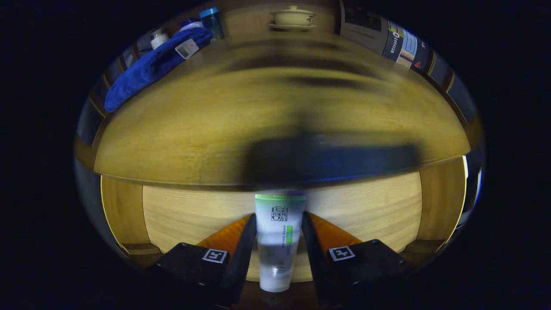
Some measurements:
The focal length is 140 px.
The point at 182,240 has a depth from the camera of 13.6 cm.
